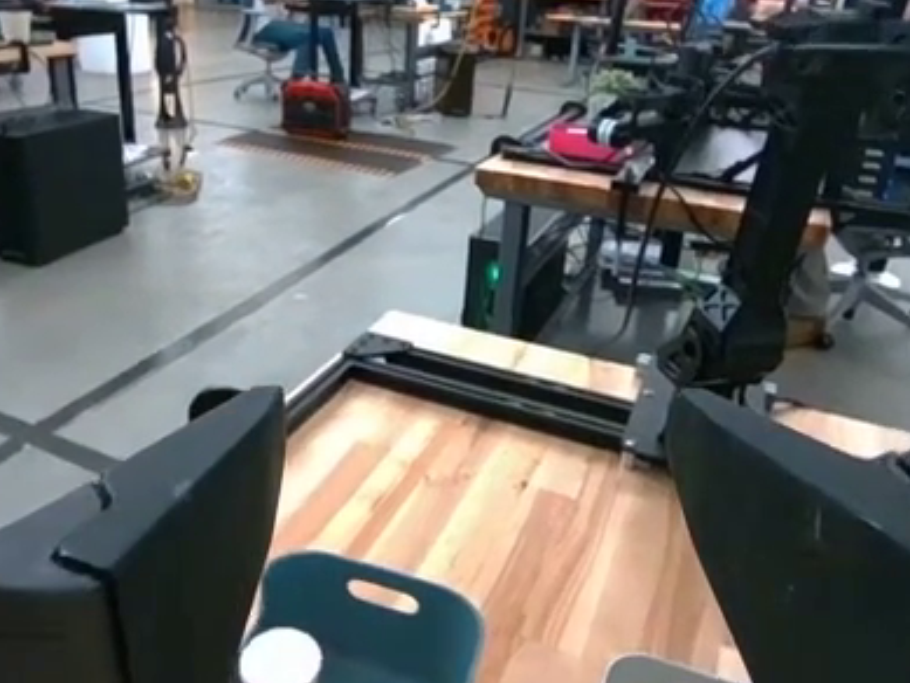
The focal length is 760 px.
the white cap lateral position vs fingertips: 3.6 in to the left.
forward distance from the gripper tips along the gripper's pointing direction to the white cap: 9.1 in.
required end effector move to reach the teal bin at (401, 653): 1.0 in to the left, 13.1 in down, 11.3 in forward.
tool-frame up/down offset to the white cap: 11.0 in down.
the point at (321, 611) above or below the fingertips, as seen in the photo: Below.
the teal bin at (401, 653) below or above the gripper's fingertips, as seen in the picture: Below.
